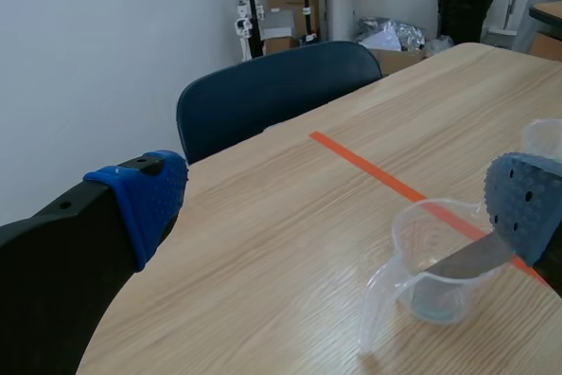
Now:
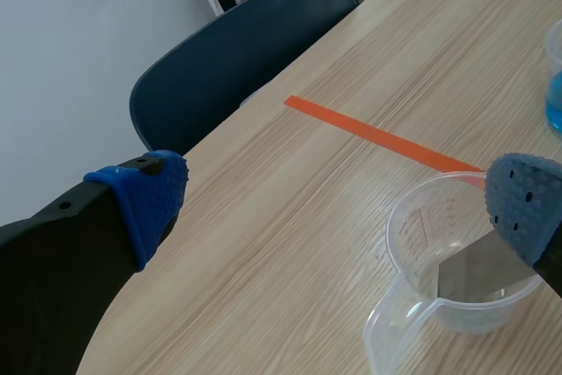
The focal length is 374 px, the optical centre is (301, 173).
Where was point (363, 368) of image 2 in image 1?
[347, 335]
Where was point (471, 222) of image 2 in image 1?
[449, 243]
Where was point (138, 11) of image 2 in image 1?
[180, 32]
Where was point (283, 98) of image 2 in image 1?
[308, 132]
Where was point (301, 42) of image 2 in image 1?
[329, 93]
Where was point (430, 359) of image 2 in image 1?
[400, 337]
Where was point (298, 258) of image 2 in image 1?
[305, 250]
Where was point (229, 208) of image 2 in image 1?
[250, 202]
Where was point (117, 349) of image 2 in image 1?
[133, 288]
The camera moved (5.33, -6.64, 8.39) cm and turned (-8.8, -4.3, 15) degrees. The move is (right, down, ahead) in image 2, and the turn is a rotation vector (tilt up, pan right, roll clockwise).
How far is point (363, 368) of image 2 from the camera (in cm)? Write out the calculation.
Match in image 1: (347, 335)
Lens distortion: small
Corrected for the turn = (347, 335) rotated by (8.8, 4.3, -15) degrees = (404, 253)
Shift in y = 253 - 368 = -115 px
Pixels from centre = 253 - 173 = 80 px
Depth = (focal length · move down - pixels from centre · move ahead) / shift = (374 · (-6.64) - 80 · 8.39) / (-115) = (-2483.36 - 671.2) / (-115) = -3154.56 / (-115) = 27.4 cm
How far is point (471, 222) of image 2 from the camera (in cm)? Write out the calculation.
Match in image 1: (449, 243)
Lens distortion: small
Corrected for the turn = (449, 243) rotated by (8.8, 4.3, -15) degrees = (487, 142)
Shift in y = 142 - 222 = -80 px
Pixels from centre = 142 - 173 = -31 px
Depth = (focal length · move down - pixels from centre · move ahead) / shift = (374 · (-6.64) - (-31) · 8.39) / (-80) = (-2483.36 - (-260.09)) / (-80) = -2223.27 / (-80) = 27.8 cm
